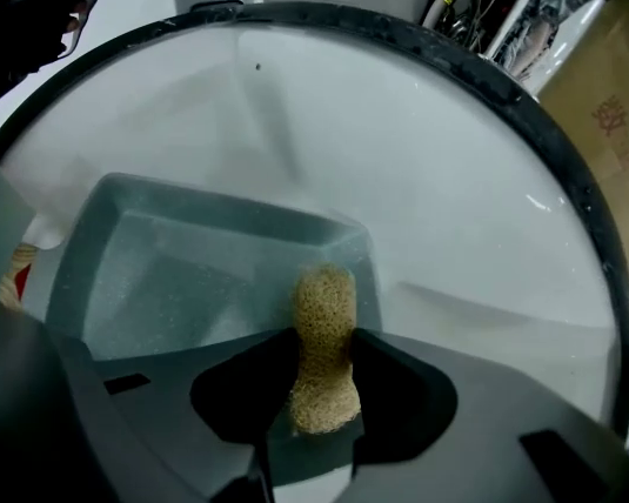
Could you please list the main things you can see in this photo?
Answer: I can see a gripper, a yellow-brown sponge, a grey-green rectangular tray, a large white round surface with a dark rim, and some cardboard.
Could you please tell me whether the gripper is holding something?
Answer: Yes, it is.
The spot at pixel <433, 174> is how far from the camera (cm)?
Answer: 8.3
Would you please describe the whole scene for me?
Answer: A dark gripper is holding a porous, yellow-brown sponge over a grey-green rectangular tray. The tray sits on a white round surface with a dark rim. Some cardboard and assorted clutter are partly visible beyond the rim.
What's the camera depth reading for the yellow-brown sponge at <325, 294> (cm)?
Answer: 10.1
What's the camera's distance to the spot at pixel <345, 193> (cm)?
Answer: 13.5
